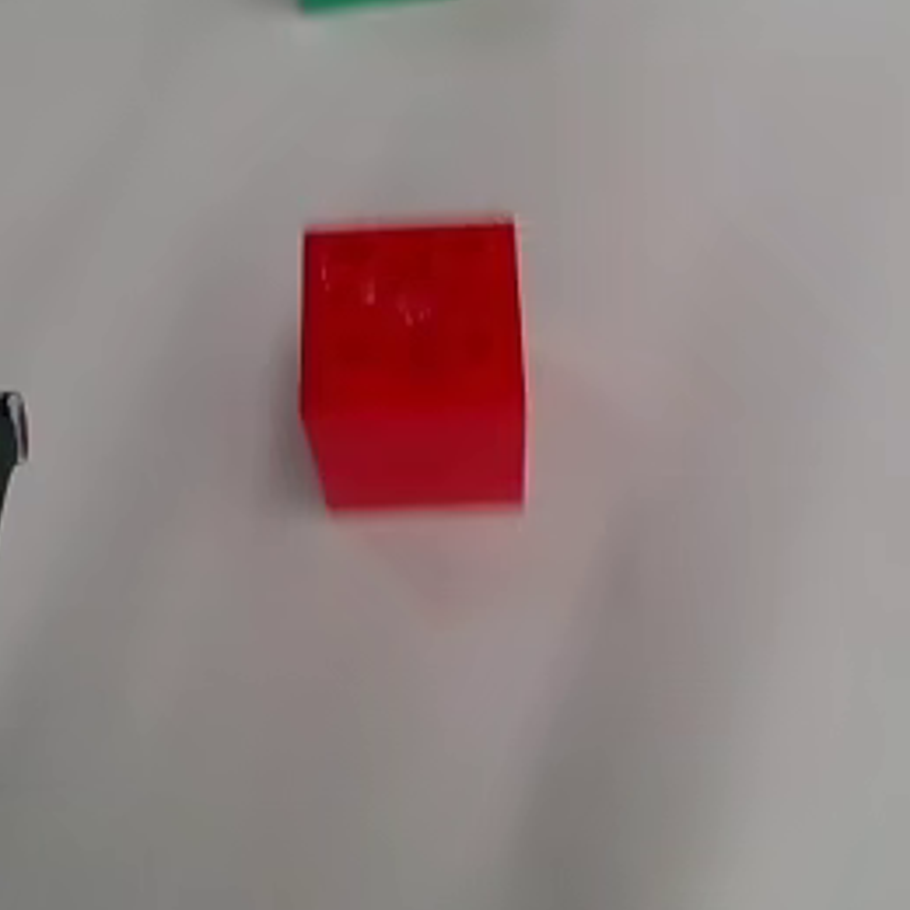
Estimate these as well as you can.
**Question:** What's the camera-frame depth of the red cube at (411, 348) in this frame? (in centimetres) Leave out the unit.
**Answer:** 18.8

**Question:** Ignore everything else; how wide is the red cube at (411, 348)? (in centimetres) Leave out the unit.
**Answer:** 3.0

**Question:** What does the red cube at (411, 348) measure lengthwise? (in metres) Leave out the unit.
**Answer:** 0.043

